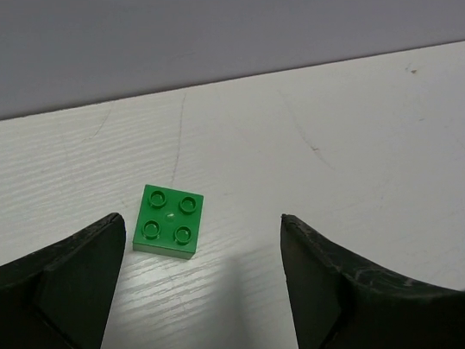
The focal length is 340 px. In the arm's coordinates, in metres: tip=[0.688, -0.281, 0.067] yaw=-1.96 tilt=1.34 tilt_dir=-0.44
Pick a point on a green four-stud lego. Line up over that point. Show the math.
Green four-stud lego: pixel (168, 221)
Going straight down, the gripper lands at: (192, 237)
Offset right in the image ~ -0.012 m
Offset up in the image ~ 0.008 m
Image right, in the arm's axes = (cos(yaw), sin(yaw)) = (cos(-1.96), sin(-1.96)) = (-0.379, -0.925)
Image up, in the arm's axes = (-sin(yaw), cos(yaw)) = (0.925, -0.379)
Move = offset right * image right + offset up * image up = -0.012 * (-0.379, -0.925) + 0.008 * (0.925, -0.379) = (0.012, 0.008) m
Target = tip + move = (0.688, -0.281) + (0.012, 0.008) = (0.700, -0.273) m
Distance to move = sqrt(0.012**2 + 0.008**2) = 0.014 m
Lined up before moving (within 0.02 m)? 0.014 < 0.02, so yes
